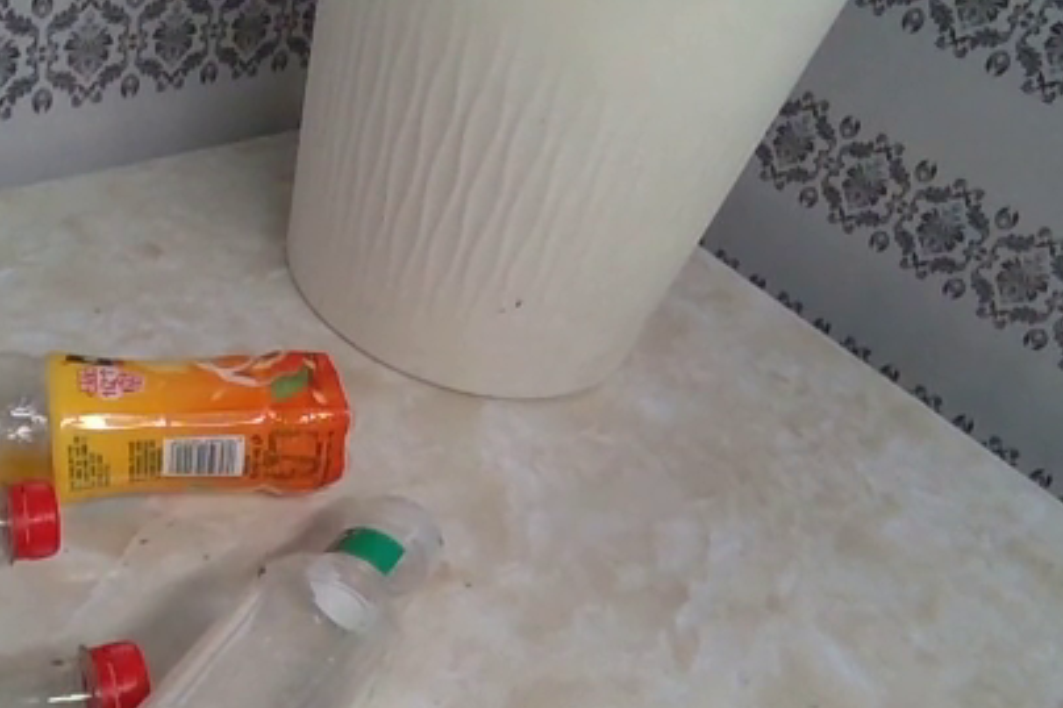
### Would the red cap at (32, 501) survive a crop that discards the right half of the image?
yes

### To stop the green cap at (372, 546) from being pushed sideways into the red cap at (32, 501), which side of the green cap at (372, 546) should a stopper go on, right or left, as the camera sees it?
left

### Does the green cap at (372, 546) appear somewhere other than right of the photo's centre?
yes

